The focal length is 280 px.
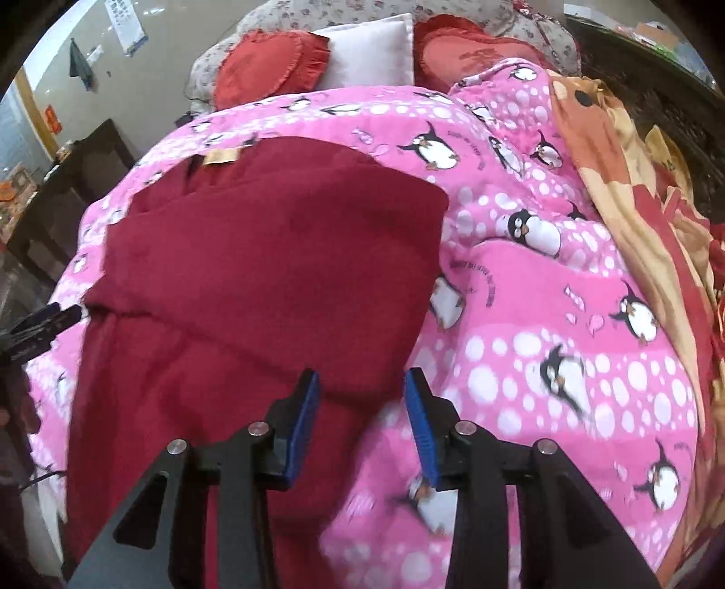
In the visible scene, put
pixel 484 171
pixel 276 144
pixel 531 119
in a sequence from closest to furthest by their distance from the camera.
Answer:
1. pixel 484 171
2. pixel 276 144
3. pixel 531 119

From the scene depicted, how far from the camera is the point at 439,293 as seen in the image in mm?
190

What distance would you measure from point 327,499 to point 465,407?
0.091 meters

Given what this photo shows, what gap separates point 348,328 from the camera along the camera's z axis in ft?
0.483

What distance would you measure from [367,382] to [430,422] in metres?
0.058

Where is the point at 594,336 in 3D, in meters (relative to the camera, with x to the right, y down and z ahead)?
(0.175, 0.024, 0.157)

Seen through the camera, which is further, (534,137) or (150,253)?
(534,137)

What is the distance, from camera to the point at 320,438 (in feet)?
0.453

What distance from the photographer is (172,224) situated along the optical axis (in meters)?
0.215

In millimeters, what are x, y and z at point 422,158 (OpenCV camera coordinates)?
(49, -120, 205)

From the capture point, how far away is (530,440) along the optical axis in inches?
4.57

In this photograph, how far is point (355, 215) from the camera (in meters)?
0.162

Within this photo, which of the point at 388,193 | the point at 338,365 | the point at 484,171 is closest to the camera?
the point at 338,365

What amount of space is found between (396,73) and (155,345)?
0.740 meters

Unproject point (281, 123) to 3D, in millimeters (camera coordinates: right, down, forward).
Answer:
(-91, -201, 254)

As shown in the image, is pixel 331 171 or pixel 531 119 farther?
pixel 531 119

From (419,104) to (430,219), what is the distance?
0.519 ft

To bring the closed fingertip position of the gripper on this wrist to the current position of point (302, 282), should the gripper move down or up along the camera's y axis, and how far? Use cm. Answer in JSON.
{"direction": "up", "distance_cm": 4.9}

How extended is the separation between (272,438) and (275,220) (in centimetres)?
14.3

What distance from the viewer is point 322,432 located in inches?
5.49

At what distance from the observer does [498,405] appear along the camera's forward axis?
131 mm

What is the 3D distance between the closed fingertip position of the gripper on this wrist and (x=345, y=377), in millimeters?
13

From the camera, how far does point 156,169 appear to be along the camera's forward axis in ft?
0.990

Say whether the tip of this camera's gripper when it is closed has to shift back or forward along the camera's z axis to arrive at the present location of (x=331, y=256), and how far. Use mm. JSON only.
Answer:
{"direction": "forward", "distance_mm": 30}

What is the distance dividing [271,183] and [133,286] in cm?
17.0

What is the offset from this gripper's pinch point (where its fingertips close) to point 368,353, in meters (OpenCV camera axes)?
(0.001, -0.012, 0.012)

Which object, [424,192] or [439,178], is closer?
[424,192]
